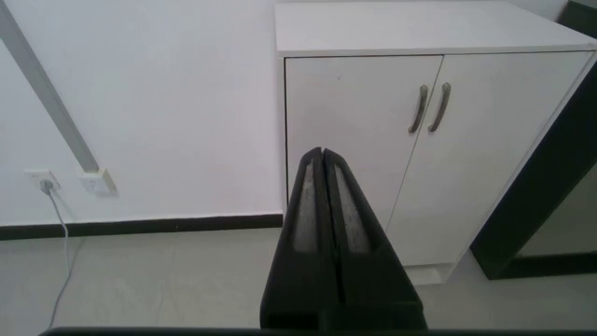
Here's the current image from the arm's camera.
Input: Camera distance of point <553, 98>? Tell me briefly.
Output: The depth of point <553, 98> is 48.1 centimetres.
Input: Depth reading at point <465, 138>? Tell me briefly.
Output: The scene depth at point <465, 138> is 52.2 centimetres.
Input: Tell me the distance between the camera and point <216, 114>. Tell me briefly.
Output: Looking through the camera, point <216, 114> is about 73.6 centimetres away.
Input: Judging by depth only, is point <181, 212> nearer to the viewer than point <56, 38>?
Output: no
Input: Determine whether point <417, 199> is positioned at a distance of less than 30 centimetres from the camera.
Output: no
